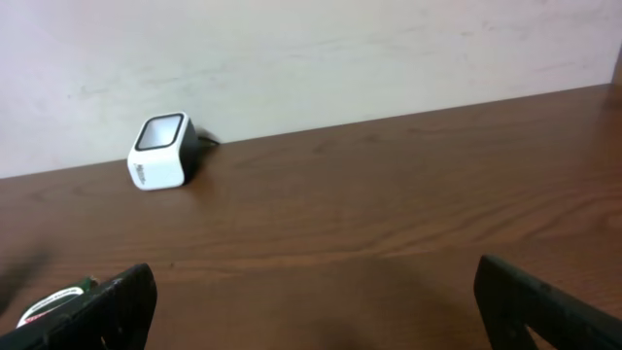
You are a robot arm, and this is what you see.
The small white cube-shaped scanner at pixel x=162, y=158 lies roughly 44.3 cm from the fingertips.
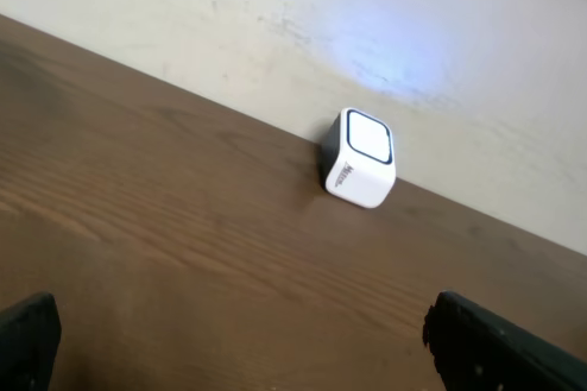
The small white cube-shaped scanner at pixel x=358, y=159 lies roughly 43.8 cm from the fingertips.
